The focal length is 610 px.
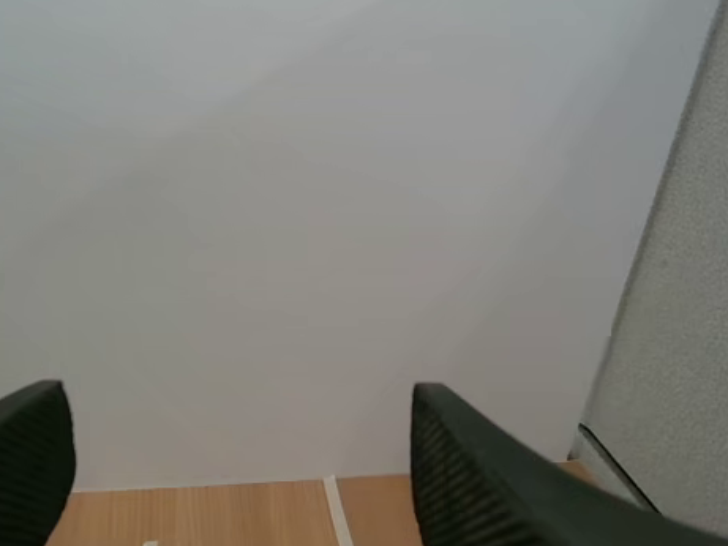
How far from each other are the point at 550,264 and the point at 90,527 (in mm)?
449

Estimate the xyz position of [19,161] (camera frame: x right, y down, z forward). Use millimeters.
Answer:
(-233, -75, 391)

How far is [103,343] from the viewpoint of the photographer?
0.47 m

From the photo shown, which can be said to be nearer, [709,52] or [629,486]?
[709,52]

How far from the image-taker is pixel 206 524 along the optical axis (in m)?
0.52

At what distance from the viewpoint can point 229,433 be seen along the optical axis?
21.34 inches

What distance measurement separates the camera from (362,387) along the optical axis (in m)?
0.56

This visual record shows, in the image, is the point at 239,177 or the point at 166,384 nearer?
the point at 239,177

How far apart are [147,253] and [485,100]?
0.28m

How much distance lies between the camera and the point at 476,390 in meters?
0.59

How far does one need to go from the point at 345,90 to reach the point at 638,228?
29.5cm

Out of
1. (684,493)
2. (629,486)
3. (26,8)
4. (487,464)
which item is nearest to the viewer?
(487,464)

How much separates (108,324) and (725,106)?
1.642 feet

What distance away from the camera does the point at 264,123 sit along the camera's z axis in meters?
0.42

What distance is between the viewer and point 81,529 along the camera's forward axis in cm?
49.9

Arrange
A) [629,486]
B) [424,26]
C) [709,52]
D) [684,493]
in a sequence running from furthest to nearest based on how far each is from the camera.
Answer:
[629,486]
[684,493]
[709,52]
[424,26]

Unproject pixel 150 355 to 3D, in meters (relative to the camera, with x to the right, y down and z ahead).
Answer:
(-0.173, 0.067, 0.486)

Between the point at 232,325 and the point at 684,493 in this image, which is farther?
the point at 684,493

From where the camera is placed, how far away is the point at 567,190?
514 mm

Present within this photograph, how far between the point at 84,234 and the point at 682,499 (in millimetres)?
524

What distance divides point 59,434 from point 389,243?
0.40 meters

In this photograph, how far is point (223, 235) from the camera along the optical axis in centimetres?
45.3

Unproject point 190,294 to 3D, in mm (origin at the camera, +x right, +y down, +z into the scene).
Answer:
(-136, 16, 469)
